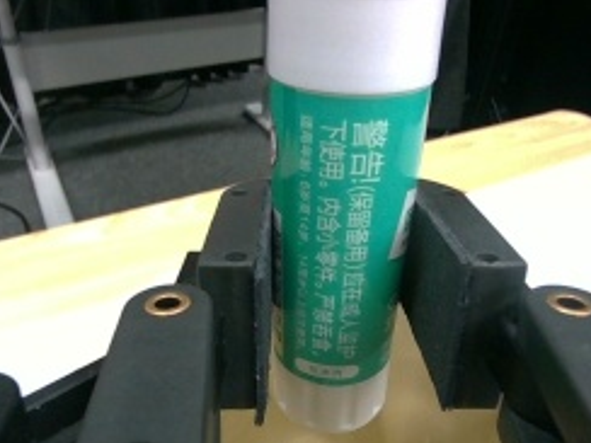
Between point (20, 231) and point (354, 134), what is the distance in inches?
56.17

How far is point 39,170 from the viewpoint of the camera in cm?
149.3

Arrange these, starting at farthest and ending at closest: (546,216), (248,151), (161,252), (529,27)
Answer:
(248,151)
(529,27)
(546,216)
(161,252)

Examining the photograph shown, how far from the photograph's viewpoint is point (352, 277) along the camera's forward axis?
0.097 metres

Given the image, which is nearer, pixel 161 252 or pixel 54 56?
pixel 161 252

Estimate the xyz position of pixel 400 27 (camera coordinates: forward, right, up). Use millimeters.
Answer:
(76, 15, 28)

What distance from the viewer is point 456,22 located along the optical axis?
4.454ft

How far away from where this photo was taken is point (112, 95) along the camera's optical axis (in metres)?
1.973

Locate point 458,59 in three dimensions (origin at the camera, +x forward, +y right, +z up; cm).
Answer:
(137.9, 42.5, 42.0)

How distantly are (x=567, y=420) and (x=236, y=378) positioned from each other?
0.157 feet

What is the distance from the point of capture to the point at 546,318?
0.070m

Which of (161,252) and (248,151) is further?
(248,151)

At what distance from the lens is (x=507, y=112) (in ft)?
4.429

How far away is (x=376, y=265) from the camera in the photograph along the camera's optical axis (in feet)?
0.319

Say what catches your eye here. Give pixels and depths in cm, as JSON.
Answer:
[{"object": "glue stick", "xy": [340, 248], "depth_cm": 9.5}]

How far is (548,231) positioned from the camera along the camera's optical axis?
13.01 inches
